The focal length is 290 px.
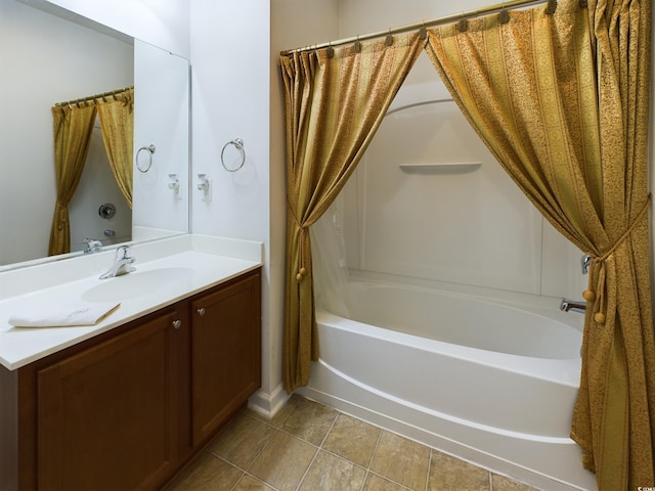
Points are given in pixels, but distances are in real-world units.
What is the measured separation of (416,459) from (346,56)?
197 centimetres

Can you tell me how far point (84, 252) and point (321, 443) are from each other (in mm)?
1484

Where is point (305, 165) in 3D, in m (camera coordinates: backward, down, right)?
(-1.54, -0.42, -0.12)

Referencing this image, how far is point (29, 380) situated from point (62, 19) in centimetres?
147

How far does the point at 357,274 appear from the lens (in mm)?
2533

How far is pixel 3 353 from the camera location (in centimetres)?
75

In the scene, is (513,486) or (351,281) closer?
(513,486)

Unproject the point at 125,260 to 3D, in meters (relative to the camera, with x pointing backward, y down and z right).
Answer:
(-1.45, 0.07, -1.00)

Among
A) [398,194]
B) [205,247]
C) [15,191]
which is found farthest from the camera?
[398,194]

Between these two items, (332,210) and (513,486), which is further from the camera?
(332,210)

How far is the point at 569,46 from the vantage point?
1073 mm

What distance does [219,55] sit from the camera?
1.67m

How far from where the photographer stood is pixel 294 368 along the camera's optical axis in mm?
1704

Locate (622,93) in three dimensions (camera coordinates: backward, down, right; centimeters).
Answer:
(-100, -52, 101)

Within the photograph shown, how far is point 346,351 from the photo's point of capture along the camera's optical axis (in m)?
1.65

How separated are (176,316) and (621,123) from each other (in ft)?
5.77

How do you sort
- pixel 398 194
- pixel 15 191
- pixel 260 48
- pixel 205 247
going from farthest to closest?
pixel 398 194, pixel 205 247, pixel 260 48, pixel 15 191

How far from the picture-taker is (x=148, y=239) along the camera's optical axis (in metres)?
1.66

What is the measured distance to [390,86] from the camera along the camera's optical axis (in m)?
1.34

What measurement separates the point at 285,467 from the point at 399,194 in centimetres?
188

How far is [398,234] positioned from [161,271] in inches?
65.8

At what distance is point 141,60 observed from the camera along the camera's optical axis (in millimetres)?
1588

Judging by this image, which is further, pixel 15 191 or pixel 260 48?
pixel 260 48
